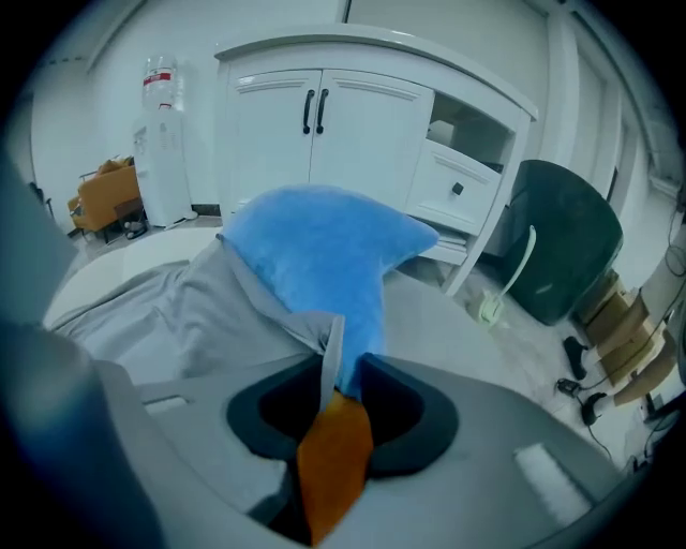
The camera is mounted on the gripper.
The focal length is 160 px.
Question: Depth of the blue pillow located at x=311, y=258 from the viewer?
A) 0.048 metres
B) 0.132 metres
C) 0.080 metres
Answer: B) 0.132 metres

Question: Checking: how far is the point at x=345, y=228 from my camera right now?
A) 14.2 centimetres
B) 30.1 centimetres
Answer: A) 14.2 centimetres

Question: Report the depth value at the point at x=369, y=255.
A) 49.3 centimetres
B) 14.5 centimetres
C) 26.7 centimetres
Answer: B) 14.5 centimetres

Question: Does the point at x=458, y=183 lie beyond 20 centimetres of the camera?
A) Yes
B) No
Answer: A) Yes

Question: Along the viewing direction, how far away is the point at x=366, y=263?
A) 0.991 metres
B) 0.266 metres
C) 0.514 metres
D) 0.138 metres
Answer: D) 0.138 metres

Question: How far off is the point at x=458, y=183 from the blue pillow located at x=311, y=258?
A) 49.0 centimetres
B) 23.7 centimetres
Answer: A) 49.0 centimetres

